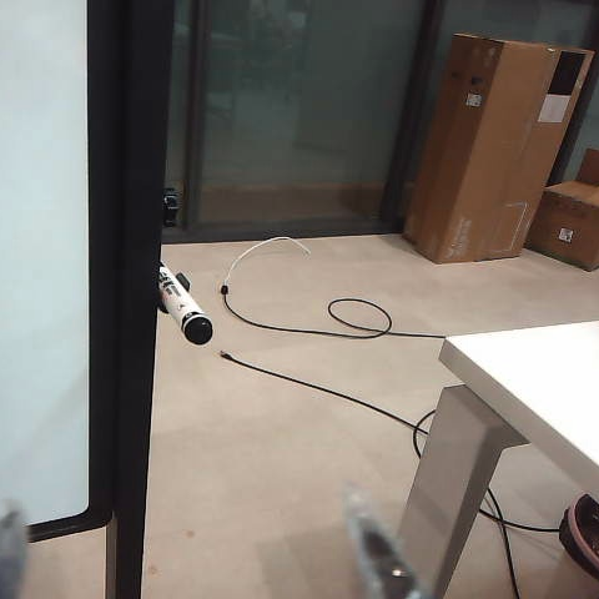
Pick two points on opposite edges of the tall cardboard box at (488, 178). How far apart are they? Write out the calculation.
Actual size ≈ 104.3 cm
Edges: (467, 261), (524, 42)
Size in the image = √((524 − 467)² + (261 − 42)²) = 226 px
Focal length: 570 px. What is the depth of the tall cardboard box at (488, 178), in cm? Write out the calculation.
Distance = focal length × actual size / size in the image = 570 × 104.3 / 226 = 263.1 cm
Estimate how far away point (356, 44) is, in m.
2.58
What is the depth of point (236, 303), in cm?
218.1
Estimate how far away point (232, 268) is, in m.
2.49
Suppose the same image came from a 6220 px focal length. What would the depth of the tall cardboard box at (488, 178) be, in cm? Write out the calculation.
Distance = focal length × actual size / size in the image = 6220 × 104.3 / 226 = 2870.6 cm
